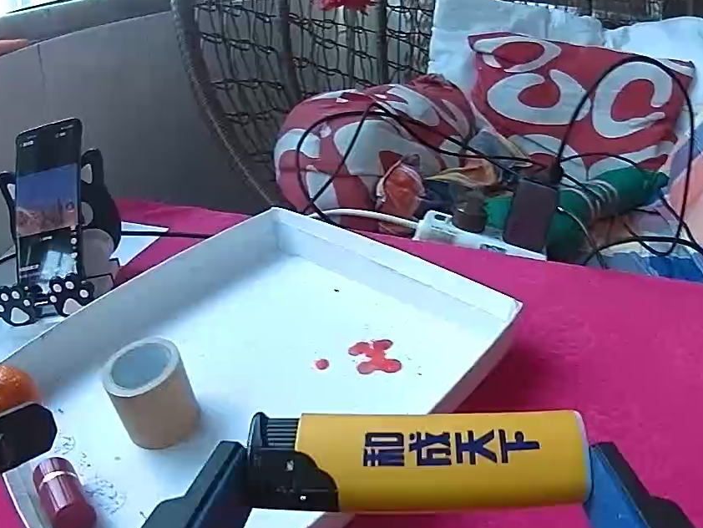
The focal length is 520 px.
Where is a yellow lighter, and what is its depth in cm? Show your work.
Pixel: (488, 459)
Endpoints: (417, 415), (418, 511)
Span in pixels = sqrt((418 - 417)^2 + (511 - 415)^2) = 96 px
Actual span ≈ 2.2 cm
Depth = focal length * actual span / span in pixels = 520 * 2.2 / 96 = 11.9 cm
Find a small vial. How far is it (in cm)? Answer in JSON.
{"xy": [67, 508], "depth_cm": 20.9}
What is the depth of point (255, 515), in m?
0.25
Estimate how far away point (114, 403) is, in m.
0.25
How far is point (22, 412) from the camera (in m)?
0.14
